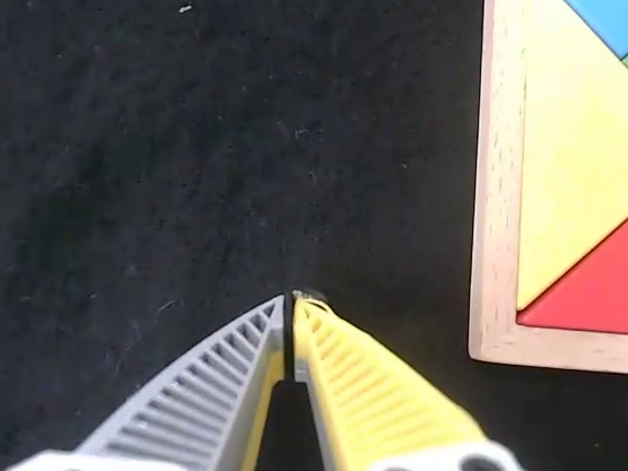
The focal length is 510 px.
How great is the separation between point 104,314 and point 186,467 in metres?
0.072

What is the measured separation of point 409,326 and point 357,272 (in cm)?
2.0

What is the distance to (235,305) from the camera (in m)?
0.137

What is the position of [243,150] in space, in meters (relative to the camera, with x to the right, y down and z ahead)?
(-0.019, -0.023, 0.140)

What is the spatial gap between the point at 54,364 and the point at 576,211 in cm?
14.3

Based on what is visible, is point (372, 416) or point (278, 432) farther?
point (278, 432)

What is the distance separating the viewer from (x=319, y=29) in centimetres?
14.3

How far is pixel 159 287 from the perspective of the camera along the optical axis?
13.7 centimetres

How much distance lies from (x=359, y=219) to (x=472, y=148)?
0.037 m

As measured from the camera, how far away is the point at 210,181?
13.9 centimetres

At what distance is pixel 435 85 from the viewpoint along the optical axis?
14.1 cm

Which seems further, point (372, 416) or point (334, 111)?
point (334, 111)

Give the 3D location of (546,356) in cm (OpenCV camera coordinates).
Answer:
(6.0, 3.1, 13.3)

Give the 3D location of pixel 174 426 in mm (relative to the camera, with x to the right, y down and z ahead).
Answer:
(-23, 31, 84)

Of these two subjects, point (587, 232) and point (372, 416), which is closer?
point (372, 416)

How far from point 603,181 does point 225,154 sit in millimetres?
102

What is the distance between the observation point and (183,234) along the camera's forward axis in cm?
13.8

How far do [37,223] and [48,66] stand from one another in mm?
44

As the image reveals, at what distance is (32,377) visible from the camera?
136 mm

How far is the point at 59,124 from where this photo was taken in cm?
14.1

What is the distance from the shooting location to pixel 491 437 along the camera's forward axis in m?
0.135
